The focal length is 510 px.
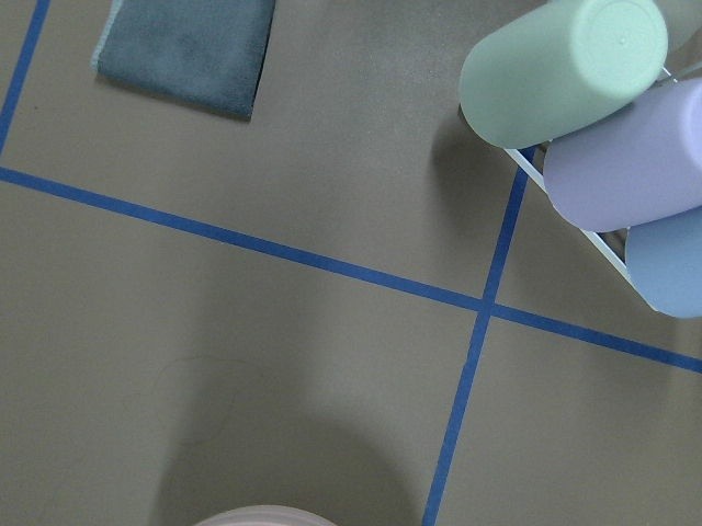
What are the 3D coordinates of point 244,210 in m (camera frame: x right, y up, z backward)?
(-0.084, 0.039, -0.391)

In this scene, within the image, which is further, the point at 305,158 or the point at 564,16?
the point at 305,158

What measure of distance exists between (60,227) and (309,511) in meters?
0.289

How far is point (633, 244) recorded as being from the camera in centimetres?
31.9

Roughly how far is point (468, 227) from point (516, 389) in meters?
0.129

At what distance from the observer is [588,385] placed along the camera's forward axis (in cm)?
38.7

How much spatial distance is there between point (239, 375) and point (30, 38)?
1.019 ft

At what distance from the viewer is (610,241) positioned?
38.0 centimetres

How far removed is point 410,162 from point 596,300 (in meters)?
0.177

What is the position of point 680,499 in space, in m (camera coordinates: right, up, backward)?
(0.250, -0.181, -0.384)

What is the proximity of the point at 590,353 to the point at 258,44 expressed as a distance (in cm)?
34.7

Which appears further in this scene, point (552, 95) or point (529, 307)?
point (529, 307)

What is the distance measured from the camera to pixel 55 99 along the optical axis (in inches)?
15.50

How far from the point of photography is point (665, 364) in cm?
38.8

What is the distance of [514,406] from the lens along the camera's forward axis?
1.266ft

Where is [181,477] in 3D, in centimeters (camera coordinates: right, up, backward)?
(-12.9, -16.4, -38.4)

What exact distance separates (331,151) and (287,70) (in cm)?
7.2

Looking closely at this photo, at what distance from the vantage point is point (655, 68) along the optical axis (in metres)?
0.237

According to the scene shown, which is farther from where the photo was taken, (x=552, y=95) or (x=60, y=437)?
(x=60, y=437)

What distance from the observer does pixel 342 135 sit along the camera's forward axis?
1.290 ft

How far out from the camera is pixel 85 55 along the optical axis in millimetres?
395
